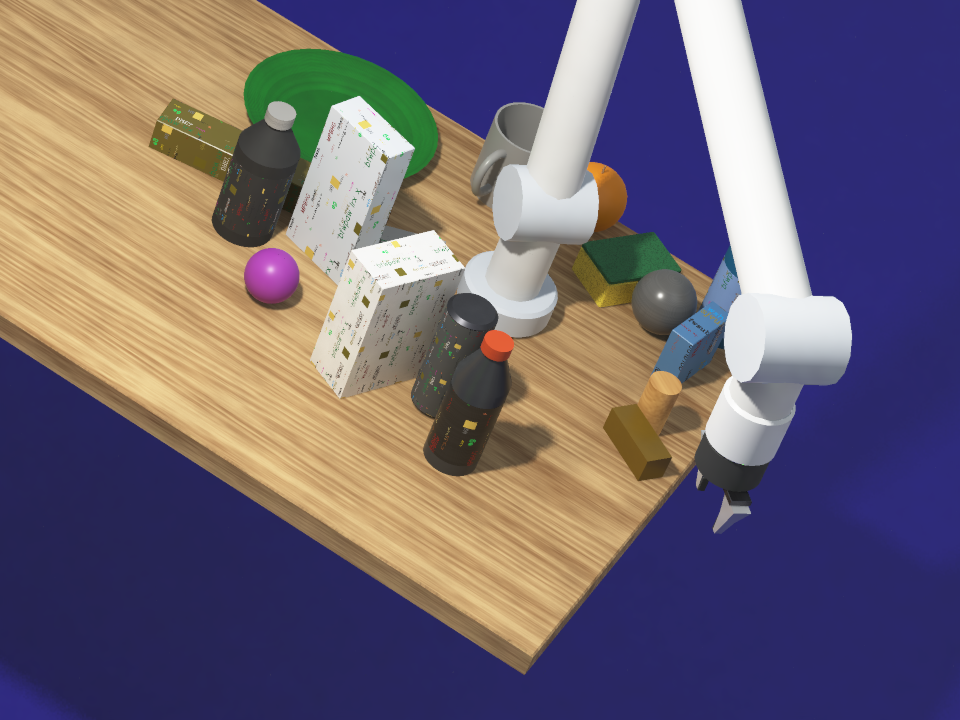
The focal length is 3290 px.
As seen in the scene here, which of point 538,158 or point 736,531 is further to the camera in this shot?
point 736,531

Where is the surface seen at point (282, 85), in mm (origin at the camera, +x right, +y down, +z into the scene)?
(-217, -302, 3616)

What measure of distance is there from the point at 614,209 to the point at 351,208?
346mm

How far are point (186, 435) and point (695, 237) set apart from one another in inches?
72.66

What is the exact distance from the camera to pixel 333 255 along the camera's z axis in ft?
11.183

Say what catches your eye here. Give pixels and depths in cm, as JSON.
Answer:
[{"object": "sponge", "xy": [620, 266], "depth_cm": 352.0}, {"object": "bottle", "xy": [470, 407], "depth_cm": 320.5}]

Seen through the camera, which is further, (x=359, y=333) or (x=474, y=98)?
(x=474, y=98)

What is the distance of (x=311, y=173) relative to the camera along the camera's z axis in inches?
133.52

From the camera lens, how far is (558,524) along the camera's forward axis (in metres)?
3.264

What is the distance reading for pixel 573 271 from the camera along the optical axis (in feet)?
11.652

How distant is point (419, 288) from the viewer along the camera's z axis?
3235 mm

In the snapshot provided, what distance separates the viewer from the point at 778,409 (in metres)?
2.902

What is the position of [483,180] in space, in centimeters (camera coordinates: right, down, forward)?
(0.4, -19.5, 358.1)

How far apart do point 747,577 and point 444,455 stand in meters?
1.253

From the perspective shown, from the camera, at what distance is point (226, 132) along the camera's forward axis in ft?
11.424

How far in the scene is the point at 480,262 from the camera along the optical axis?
3.462 m

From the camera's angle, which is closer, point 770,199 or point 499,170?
point 770,199

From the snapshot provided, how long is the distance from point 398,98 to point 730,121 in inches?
30.16
